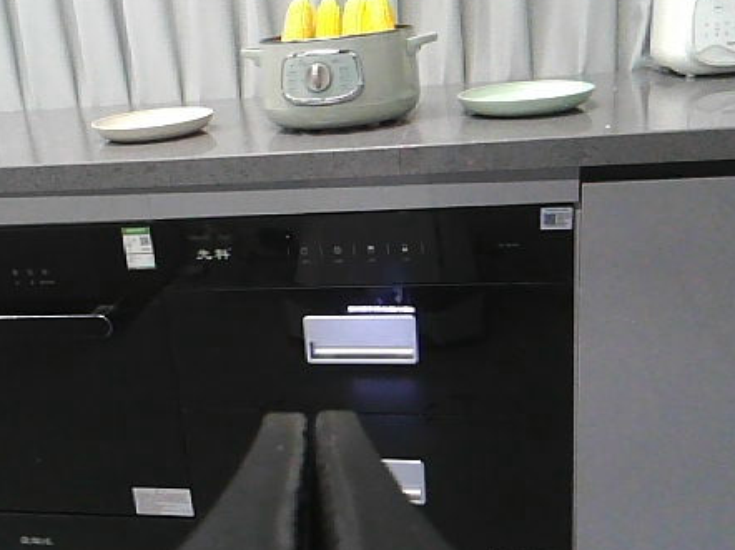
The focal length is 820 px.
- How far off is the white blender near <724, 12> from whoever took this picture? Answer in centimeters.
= 136
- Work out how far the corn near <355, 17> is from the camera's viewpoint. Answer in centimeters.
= 134
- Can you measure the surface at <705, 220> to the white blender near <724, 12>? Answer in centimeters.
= 48
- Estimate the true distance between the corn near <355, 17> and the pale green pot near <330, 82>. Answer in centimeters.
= 16
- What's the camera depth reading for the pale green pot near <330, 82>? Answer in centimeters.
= 124
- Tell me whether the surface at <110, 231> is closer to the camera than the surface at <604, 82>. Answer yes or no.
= Yes.
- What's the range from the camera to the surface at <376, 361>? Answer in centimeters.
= 120
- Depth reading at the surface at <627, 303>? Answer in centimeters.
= 112
